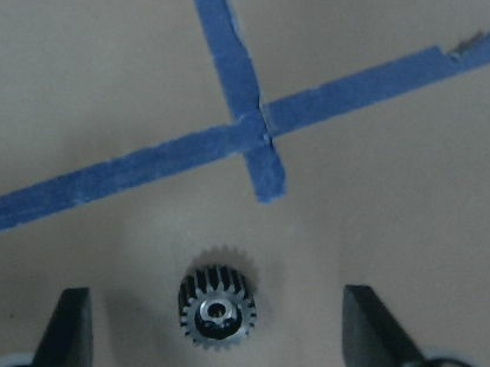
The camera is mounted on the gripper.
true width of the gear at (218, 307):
2 centimetres
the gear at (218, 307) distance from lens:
16 centimetres
